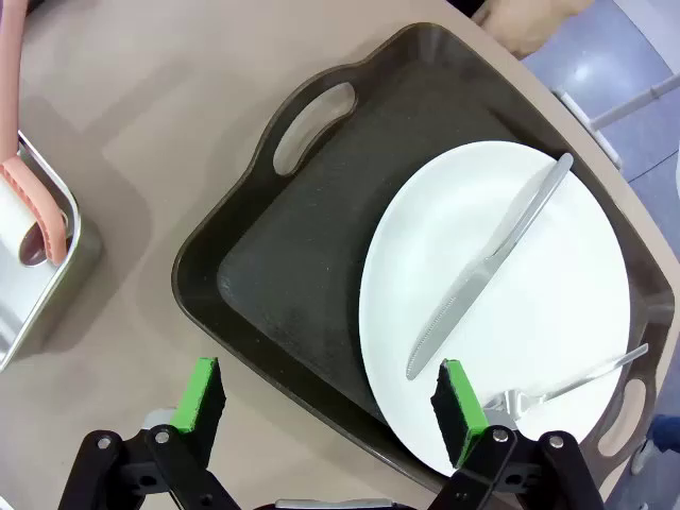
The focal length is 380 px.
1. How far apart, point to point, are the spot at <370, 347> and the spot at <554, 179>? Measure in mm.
roughly 197 mm
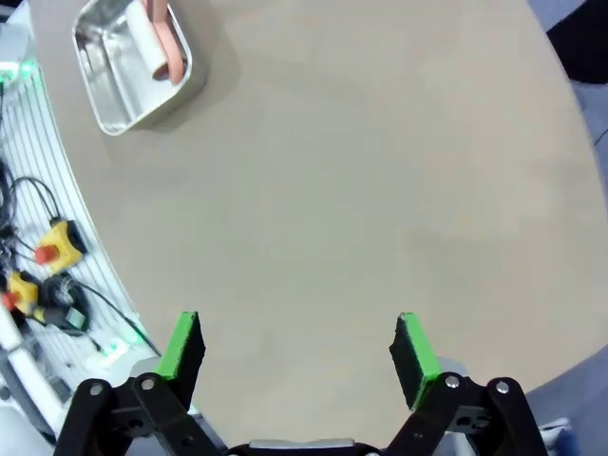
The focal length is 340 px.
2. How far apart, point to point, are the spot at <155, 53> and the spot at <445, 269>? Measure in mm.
roughly 379 mm
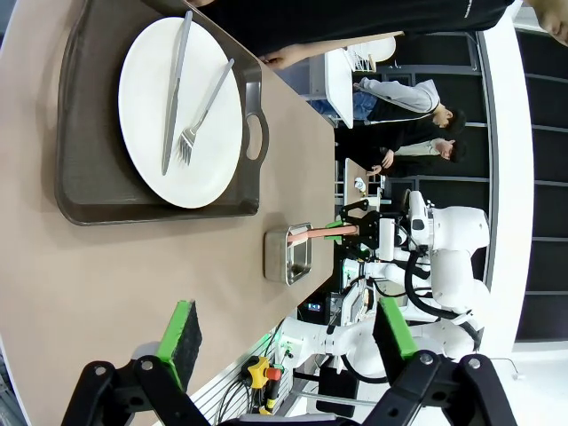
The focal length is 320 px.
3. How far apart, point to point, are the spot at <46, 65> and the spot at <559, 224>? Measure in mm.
roughly 5527 mm
